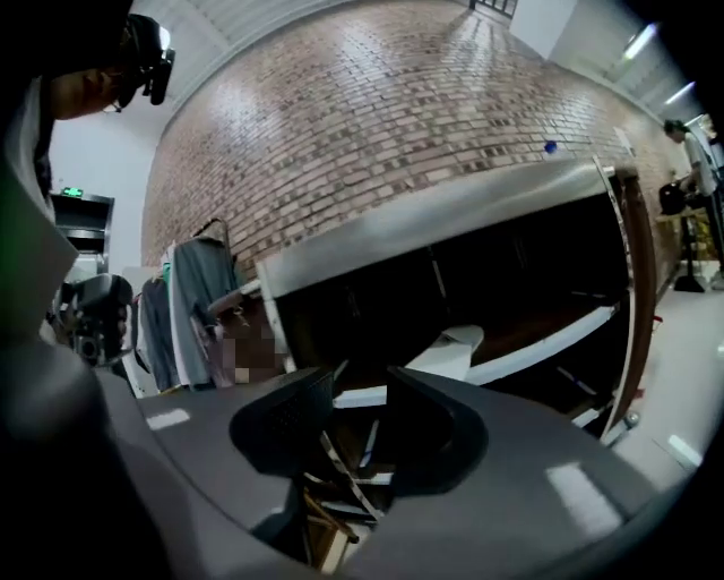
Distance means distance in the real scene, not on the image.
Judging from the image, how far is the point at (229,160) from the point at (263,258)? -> 907 millimeters
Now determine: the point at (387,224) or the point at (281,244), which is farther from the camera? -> The point at (281,244)
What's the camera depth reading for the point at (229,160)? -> 910 millimeters
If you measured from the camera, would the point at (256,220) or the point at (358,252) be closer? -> The point at (358,252)
